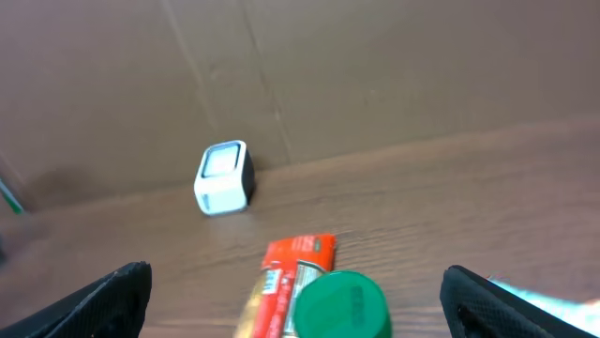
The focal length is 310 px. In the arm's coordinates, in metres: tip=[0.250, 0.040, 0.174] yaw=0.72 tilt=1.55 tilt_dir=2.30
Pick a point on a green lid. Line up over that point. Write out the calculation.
Green lid: pixel (340, 310)
Where the gripper would land: below the image
Gap right in the image ~ 0.000 m
Gap up in the image ~ 0.068 m
Image right, in the arm's axes = (cos(yaw), sin(yaw)) = (cos(0.72), sin(0.72)) = (0.752, 0.659)
Image up, in the arm's axes = (-sin(yaw), cos(yaw)) = (-0.659, 0.752)
Move = gap right * image right + gap up * image up = 0.000 * (0.752, 0.659) + 0.068 * (-0.659, 0.752) = (-0.045, 0.051) m
Target = tip + move = (0.250, 0.040) + (-0.045, 0.051) = (0.205, 0.091) m
Length of the move = sqrt((-0.045)**2 + 0.051**2) = 0.068 m
Lined up before the move (within 0.02 m)? 0.068 >= 0.02, so no
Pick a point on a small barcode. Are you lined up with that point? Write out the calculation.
Small barcode: pixel (269, 289)
Where the gripper would land: below the image
Gap right in the image ~ -0.069 m
Gap up in the image ~ 0.138 m
Image right, in the arm's axes = (cos(yaw), sin(yaw)) = (cos(0.72), sin(0.72)) = (0.752, 0.659)
Image up, in the arm's axes = (-sin(yaw), cos(yaw)) = (-0.659, 0.752)
Move = gap right * image right + gap up * image up = -0.069 * (0.752, 0.659) + 0.138 * (-0.659, 0.752) = (-0.143, 0.058) m
Target = tip + move = (0.250, 0.040) + (-0.143, 0.058) = (0.107, 0.098) m
Length of the move = sqrt((-0.143)**2 + 0.058**2) = 0.154 m
Lined up (within 0.02 m)? 0.154 >= 0.02, so no
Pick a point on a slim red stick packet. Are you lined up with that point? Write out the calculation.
Slim red stick packet: pixel (298, 257)
Where the gripper would land: below the image
Gap right in the image ~ -0.043 m
Gap up in the image ~ 0.179 m
Image right, in the arm's axes = (cos(yaw), sin(yaw)) = (cos(0.72), sin(0.72)) = (0.752, 0.659)
Image up, in the arm's axes = (-sin(yaw), cos(yaw)) = (-0.659, 0.752)
Move = gap right * image right + gap up * image up = -0.043 * (0.752, 0.659) + 0.179 * (-0.659, 0.752) = (-0.150, 0.106) m
Target = tip + move = (0.250, 0.040) + (-0.150, 0.106) = (0.100, 0.146) m
Length of the move = sqrt((-0.150)**2 + 0.106**2) = 0.184 m
Lined up (within 0.02 m)? 0.184 >= 0.02, so no
